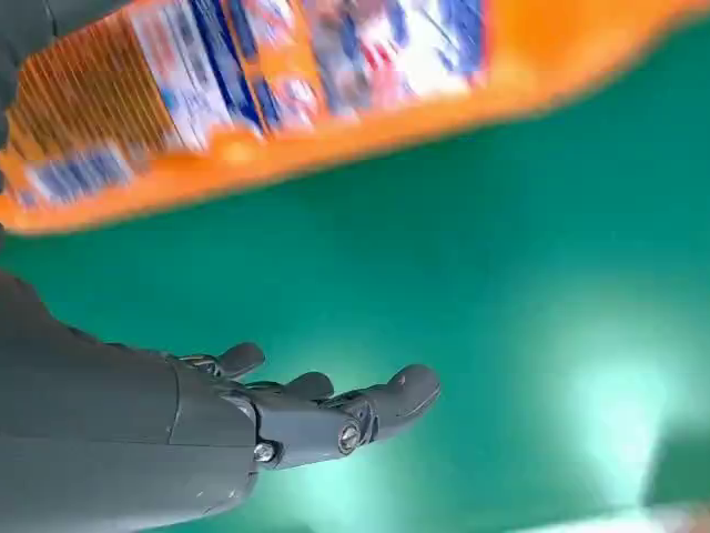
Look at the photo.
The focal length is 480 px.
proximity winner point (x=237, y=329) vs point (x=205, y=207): point (x=205, y=207)
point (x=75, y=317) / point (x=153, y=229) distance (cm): 8.5
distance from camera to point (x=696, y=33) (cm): 20.3
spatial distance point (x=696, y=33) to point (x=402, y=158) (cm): 12.7
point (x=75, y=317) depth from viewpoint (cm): 27.2
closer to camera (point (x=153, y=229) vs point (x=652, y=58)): point (x=652, y=58)
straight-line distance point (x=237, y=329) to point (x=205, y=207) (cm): 8.7
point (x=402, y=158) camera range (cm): 22.7
